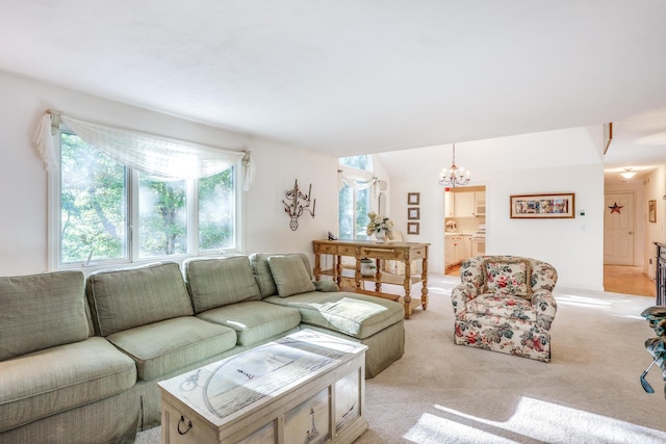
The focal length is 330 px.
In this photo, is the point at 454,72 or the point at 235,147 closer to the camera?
the point at 454,72

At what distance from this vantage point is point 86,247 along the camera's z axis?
2.76 metres

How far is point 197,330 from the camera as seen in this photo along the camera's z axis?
2.30m

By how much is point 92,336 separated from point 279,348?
131cm

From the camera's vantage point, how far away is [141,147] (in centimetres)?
298

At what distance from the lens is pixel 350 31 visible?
5.88ft

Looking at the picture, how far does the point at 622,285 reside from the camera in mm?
6125

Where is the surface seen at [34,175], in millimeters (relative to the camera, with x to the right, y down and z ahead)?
(-2251, -354, 2467)

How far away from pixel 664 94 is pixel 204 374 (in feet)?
13.0

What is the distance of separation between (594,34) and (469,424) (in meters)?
2.36

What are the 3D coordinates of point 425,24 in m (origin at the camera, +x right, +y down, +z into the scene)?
(0.49, -1.04, 1.72)

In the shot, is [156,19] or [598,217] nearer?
[156,19]

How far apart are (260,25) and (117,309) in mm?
2090

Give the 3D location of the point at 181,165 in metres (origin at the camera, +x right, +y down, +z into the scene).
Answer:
(-1.52, -0.57, 3.29)

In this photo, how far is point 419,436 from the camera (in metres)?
1.88

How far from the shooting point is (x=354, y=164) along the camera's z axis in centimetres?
654

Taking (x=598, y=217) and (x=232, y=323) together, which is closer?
(x=232, y=323)

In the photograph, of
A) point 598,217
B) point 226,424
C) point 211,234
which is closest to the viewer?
point 226,424

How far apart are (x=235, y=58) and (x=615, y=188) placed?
10419 mm

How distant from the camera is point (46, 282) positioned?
2.07m

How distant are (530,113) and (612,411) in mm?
2513

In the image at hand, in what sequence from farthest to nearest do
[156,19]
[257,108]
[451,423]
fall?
1. [257,108]
2. [451,423]
3. [156,19]

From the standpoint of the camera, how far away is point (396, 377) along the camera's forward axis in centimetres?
257
